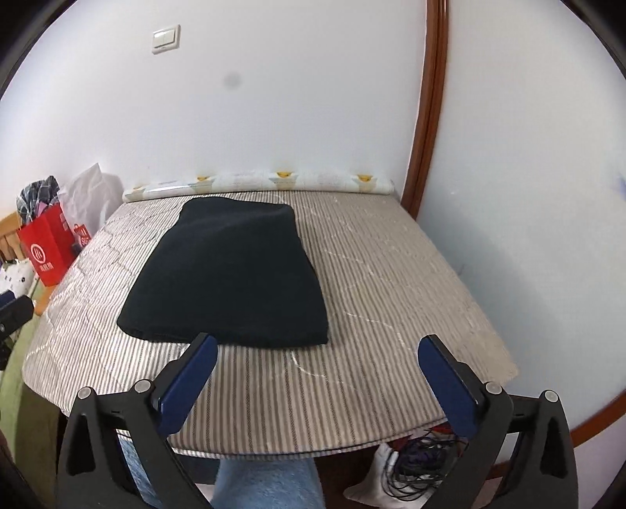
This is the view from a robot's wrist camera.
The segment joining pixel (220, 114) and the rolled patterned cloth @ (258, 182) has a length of 25.0cm.
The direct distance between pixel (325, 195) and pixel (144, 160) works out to 59.6cm.
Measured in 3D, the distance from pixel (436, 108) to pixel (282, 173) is 54.5cm.
